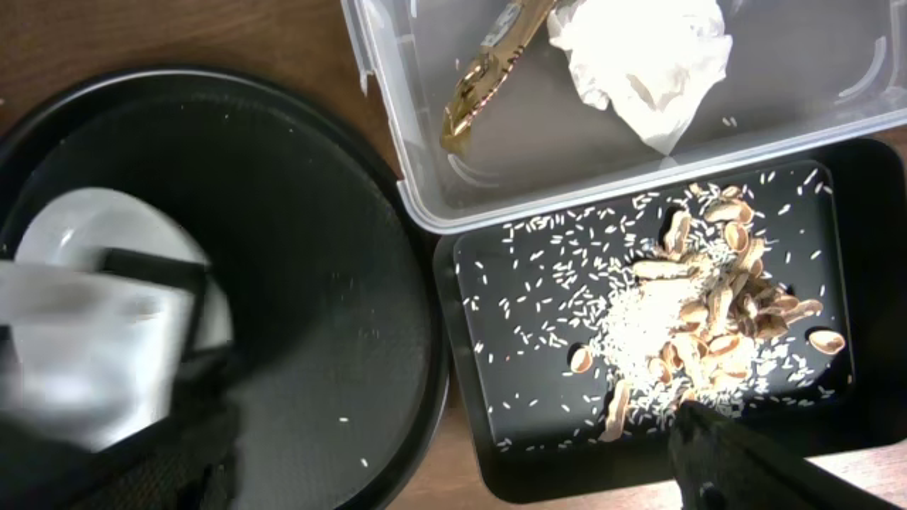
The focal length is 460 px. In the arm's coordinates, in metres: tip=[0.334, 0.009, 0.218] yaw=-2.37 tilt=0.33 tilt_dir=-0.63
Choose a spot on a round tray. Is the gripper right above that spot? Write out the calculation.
Round tray: pixel (190, 136)
Going straight down, the gripper lands at: (470, 272)
Error right in the image ≈ -0.196 m
Error up in the image ≈ 0.094 m
Image right, in the arm's axes = (cos(yaw), sin(yaw)) = (cos(-2.37), sin(-2.37)) = (-0.717, -0.697)
Image up, in the arm's axes = (-sin(yaw), cos(yaw)) = (0.697, -0.717)
Move = error right × image right + error up × image up = -0.196 × (-0.717, -0.697) + 0.094 × (0.697, -0.717) = (0.206, 0.069) m
Goal = tip + move = (0.334, 0.009) + (0.206, 0.069) = (0.540, 0.078) m
Distance to move = √(0.206² + 0.069²) = 0.217 m
Lined up (within 0.02 m)? 0.217 ≥ 0.02, so no
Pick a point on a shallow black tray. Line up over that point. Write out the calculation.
Shallow black tray: pixel (855, 422)
Going straight down, the gripper lands at: (470, 272)
Error right in the image ≈ 0.255 m
Error up in the image ≈ -0.096 m
Image right, in the arm's axes = (cos(yaw), sin(yaw)) = (cos(-2.37), sin(-2.37)) = (-0.717, -0.697)
Image up, in the arm's axes = (-sin(yaw), cos(yaw)) = (0.697, -0.717)
Move = error right × image right + error up × image up = 0.255 × (-0.717, -0.697) + (-0.096) × (0.697, -0.717) = (-0.250, -0.109) m
Goal = tip + move = (0.334, 0.009) + (-0.250, -0.109) = (0.084, -0.100) m
Distance to move = √((-0.250)² + (-0.109)²) = 0.273 m
Lined up to begin with (within 0.02 m)? 0.273 ≥ 0.02, so no
